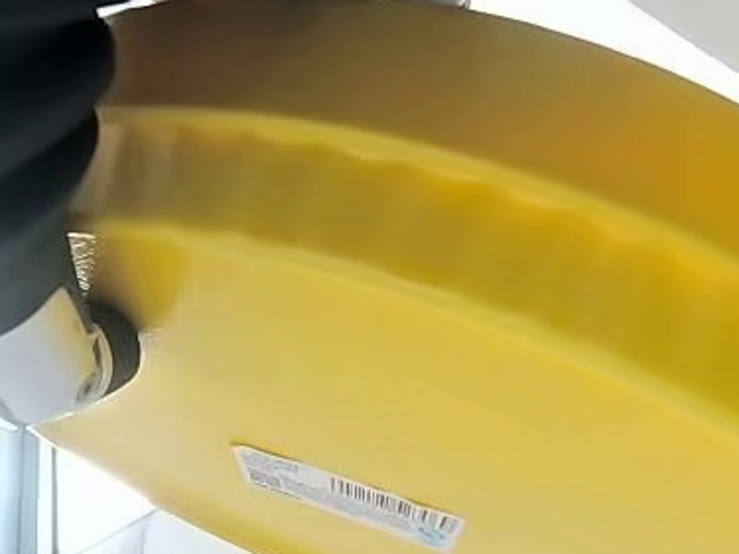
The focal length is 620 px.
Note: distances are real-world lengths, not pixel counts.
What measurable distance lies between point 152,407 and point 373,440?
0.053 metres

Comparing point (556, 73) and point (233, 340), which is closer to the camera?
point (556, 73)

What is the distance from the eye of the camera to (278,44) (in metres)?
0.082

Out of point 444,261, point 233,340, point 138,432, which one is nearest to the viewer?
point 444,261

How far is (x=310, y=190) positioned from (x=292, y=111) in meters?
0.010

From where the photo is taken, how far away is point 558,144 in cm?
7.6

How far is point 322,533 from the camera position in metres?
0.204

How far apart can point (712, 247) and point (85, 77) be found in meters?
0.068

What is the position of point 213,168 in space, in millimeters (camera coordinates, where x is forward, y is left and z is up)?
(78, 20, 14)

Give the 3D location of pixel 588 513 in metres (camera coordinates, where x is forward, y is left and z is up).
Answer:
(0.138, -0.043, -0.048)

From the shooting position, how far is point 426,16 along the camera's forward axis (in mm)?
85

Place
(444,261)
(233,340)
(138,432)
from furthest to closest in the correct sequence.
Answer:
(138,432) > (233,340) > (444,261)

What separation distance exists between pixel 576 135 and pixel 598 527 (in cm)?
9.7

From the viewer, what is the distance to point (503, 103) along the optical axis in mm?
78

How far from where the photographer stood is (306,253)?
0.075m

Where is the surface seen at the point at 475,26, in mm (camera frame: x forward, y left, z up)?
(84, -14, 33)

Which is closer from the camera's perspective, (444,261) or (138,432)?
(444,261)

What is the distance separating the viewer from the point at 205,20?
8.5cm

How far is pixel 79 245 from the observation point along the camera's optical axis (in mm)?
94

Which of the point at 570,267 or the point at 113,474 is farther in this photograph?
the point at 113,474

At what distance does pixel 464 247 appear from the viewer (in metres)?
0.074

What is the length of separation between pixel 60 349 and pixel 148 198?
0.028 m

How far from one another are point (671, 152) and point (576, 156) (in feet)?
0.036
